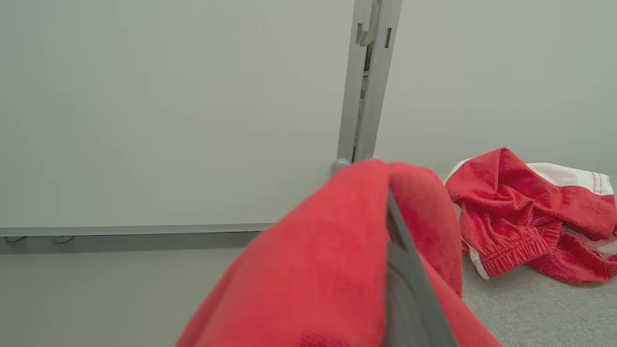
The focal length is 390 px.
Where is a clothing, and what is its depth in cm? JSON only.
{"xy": [546, 236], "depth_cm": 34.9}
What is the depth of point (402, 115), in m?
0.780
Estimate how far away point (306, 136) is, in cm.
75.8
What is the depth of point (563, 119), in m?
0.860
